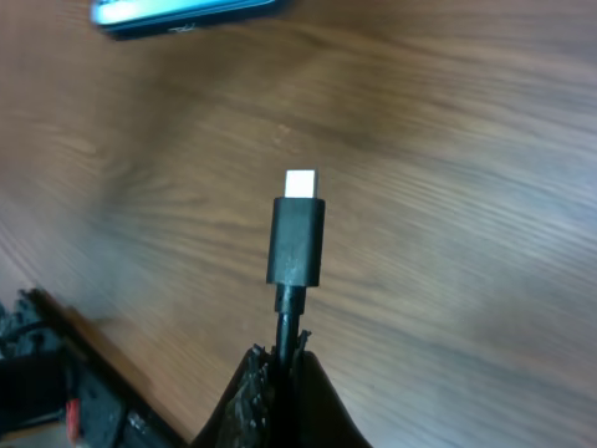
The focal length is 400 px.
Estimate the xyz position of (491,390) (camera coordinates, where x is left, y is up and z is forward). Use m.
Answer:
(-0.112, -0.097, 0.235)

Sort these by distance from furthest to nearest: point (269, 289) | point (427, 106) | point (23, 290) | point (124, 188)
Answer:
point (23, 290)
point (124, 188)
point (269, 289)
point (427, 106)

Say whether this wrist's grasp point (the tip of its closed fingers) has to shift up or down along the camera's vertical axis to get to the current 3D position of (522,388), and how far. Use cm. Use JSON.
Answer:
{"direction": "down", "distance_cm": 5.8}

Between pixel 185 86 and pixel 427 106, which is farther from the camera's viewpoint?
pixel 185 86

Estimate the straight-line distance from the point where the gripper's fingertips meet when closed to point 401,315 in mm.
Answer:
187

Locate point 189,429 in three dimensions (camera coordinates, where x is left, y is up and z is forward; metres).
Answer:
(0.098, -0.185, 0.359)

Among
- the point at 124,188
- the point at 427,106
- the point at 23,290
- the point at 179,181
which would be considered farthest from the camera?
the point at 23,290

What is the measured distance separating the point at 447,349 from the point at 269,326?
0.444ft

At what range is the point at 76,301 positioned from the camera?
46.9 centimetres

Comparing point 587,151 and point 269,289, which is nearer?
point 587,151

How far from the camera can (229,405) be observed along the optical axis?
0.07 metres

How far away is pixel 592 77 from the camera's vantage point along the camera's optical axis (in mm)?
221

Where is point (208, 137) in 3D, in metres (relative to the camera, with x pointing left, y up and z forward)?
(0.084, 0.080, 0.372)

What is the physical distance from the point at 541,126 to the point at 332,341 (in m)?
0.19

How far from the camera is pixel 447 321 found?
0.25 m

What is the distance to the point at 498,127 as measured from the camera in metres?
0.24

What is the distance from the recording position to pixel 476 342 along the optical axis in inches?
9.50

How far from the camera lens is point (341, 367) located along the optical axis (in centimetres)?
28.6

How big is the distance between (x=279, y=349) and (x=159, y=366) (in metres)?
0.34

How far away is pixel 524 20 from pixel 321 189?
16.4cm

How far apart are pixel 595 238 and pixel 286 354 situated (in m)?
0.21

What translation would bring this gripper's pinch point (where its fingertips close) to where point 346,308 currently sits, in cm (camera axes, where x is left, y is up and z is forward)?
(-3.6, -2.5, 19.2)

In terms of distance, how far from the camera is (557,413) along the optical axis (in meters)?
0.22

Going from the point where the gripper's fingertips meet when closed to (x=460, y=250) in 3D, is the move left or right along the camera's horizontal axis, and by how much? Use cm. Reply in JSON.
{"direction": "right", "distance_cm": 10.2}

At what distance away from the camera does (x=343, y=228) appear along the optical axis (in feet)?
0.96

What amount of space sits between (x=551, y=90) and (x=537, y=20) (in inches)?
1.71

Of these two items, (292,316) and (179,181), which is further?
(179,181)
